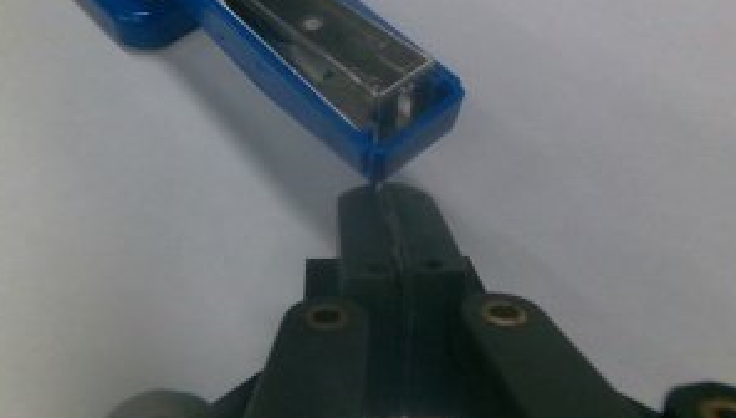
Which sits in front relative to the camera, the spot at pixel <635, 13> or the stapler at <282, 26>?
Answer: The nearer one is the stapler at <282, 26>.
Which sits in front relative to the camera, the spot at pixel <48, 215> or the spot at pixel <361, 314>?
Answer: The nearer one is the spot at pixel <361, 314>.
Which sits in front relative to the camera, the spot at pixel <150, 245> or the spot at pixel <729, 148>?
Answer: The nearer one is the spot at pixel <150, 245>.
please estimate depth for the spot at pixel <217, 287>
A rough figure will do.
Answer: About 12 centimeters.
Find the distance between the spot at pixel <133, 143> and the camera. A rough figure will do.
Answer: Close to 13 centimeters.
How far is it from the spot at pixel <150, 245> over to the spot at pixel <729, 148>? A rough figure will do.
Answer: roughly 14 centimeters
